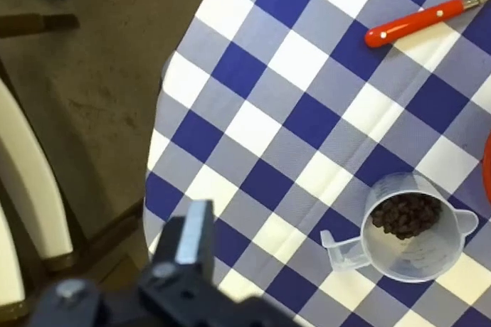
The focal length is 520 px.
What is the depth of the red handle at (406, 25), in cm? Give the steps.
Physical size ~ 8.8 cm
Opposite edges: (365, 41), (462, 5)
Apparent size = sqrt((462 - 365)**2 + (41 - 5)**2) = 103 px
Depth = focal length * physical size / apparent size = 520 * 8.8 / 103 = 44.4 cm
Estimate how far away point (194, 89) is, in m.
0.535
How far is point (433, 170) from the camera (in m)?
0.509
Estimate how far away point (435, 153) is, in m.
0.504
